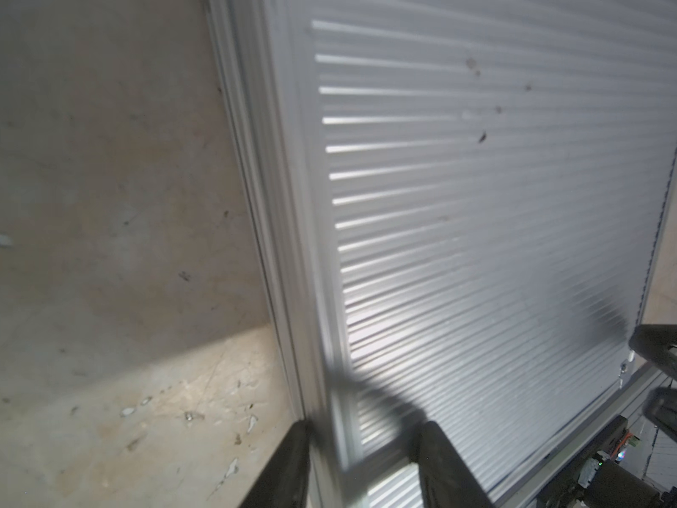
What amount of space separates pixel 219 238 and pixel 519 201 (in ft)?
0.337

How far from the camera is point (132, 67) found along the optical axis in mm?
88

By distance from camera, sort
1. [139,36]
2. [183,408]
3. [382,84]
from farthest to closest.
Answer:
[183,408]
[139,36]
[382,84]

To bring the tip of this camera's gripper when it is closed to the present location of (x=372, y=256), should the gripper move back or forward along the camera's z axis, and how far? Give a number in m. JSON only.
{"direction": "back", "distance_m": 0.024}

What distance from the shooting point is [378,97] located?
61 millimetres

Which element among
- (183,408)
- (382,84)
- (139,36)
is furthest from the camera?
(183,408)

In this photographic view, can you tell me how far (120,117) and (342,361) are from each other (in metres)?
0.094

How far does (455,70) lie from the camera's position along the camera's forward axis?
6.7 cm

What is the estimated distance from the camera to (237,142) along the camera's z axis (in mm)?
99

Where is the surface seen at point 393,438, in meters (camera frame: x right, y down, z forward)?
(0.018, 0.057, 0.091)

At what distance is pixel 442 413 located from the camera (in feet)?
0.316

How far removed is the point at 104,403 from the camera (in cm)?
10.3

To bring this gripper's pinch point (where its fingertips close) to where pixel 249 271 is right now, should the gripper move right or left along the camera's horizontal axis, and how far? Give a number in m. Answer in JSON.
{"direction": "left", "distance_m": 0.039}

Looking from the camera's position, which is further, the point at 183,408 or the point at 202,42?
the point at 183,408

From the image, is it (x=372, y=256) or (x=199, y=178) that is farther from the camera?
(x=199, y=178)

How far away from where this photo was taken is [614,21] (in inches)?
3.48

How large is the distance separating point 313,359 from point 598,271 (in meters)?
0.128

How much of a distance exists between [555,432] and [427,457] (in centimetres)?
10.9

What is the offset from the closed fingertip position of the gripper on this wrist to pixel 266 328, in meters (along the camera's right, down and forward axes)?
(-0.035, -0.023, 0.027)

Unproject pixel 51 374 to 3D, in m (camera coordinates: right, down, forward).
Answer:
(-0.092, 0.036, 0.095)

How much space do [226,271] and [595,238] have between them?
14.8cm

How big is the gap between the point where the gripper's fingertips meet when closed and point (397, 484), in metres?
0.028

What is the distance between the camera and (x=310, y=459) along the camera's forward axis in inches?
3.83

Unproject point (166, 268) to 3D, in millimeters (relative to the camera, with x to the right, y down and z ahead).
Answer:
(-60, 5, 102)

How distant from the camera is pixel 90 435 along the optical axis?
0.103m

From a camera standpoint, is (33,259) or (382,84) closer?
(382,84)

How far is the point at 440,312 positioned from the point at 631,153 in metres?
0.108
